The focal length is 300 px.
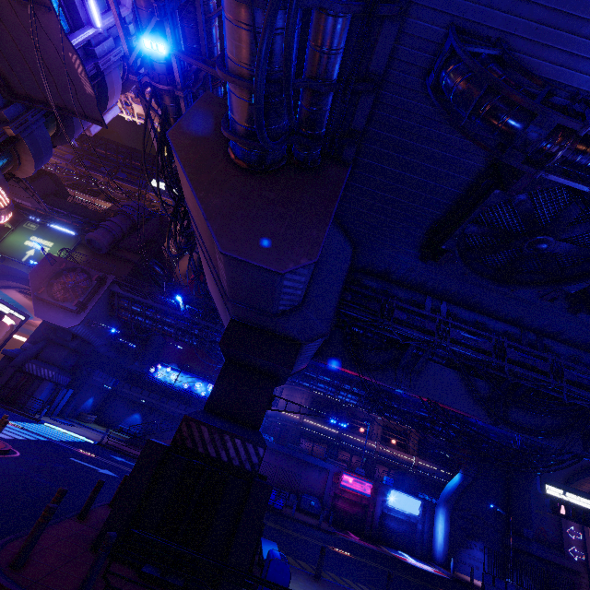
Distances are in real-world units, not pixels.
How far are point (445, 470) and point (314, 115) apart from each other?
43.4 meters

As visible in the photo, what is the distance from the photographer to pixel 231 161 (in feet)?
30.1

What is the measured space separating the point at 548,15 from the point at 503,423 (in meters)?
15.4

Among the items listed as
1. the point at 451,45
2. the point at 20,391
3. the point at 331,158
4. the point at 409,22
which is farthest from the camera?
the point at 20,391

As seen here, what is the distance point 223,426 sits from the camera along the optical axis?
9.91 meters

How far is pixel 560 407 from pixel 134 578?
1905 centimetres

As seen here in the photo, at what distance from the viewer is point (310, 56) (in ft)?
22.9

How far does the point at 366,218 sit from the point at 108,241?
3326 cm

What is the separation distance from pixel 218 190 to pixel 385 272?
364 inches

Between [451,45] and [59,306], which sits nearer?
[451,45]

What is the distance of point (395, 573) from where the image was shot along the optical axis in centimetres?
1834

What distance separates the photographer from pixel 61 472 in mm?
13516

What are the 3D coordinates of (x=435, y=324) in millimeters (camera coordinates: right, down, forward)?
(6017, 1282, 12625)

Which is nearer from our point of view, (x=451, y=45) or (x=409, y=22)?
(x=451, y=45)

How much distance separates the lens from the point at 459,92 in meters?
6.35

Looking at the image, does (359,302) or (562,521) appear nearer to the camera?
(359,302)

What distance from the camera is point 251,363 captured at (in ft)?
36.7

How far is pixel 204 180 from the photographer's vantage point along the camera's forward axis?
867 centimetres

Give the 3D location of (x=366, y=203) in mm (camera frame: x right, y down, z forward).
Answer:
(2785, -3576, 11500)

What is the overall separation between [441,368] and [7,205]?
22.7 meters

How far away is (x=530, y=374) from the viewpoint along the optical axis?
12180 mm

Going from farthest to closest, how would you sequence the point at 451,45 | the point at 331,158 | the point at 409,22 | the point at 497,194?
the point at 331,158 → the point at 497,194 → the point at 409,22 → the point at 451,45

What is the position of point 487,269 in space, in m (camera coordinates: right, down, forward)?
(7.45, -0.98, 11.44)
